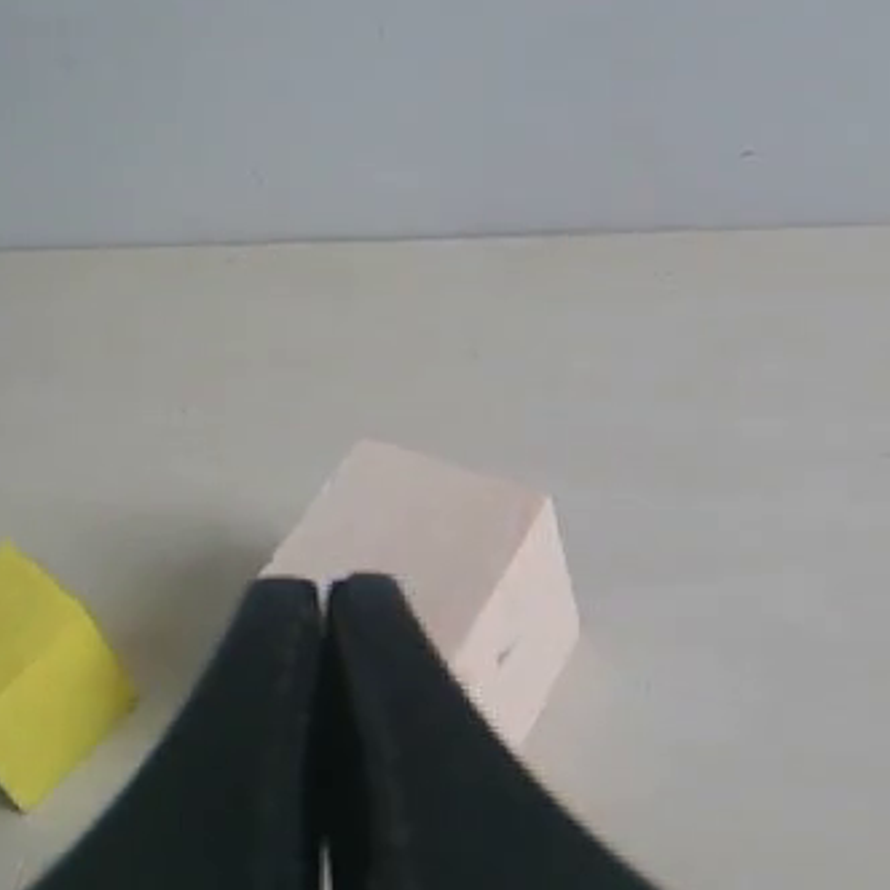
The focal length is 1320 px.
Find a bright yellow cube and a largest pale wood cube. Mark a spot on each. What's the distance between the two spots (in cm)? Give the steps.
Bright yellow cube: pixel (4, 652), depth ~ 49.2 cm
Largest pale wood cube: pixel (467, 540), depth ~ 45.5 cm
Difference in the image plane ~ 17.4 cm
Depth difference = 49.2 - 45.5 = 3.7 cm
Distance = sqrt(difference in the image plane**2 + depth difference**2) = sqrt(17.4**2 + 3.7**2) = 17.8 cm
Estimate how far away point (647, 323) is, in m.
0.612
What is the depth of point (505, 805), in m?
0.080
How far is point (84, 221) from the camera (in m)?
0.773
